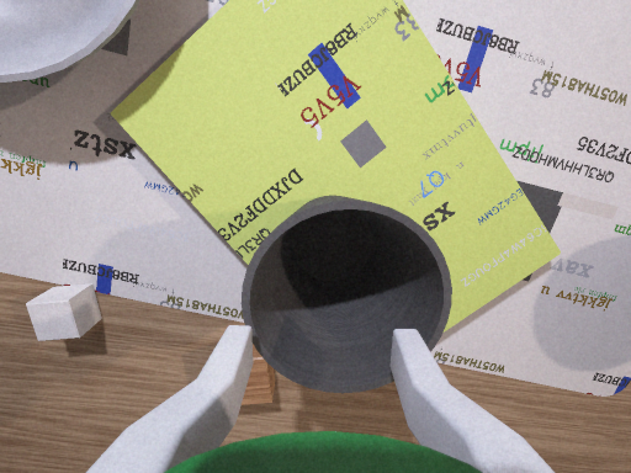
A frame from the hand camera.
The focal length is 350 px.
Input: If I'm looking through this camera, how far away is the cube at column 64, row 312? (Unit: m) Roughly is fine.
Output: 0.20 m
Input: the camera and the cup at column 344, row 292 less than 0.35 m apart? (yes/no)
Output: yes
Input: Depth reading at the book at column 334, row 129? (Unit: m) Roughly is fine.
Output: 0.19 m
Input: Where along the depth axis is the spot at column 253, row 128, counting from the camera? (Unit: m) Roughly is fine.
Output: 0.19 m
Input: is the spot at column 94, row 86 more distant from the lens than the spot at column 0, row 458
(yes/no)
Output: no
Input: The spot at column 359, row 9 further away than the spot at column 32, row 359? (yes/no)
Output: no
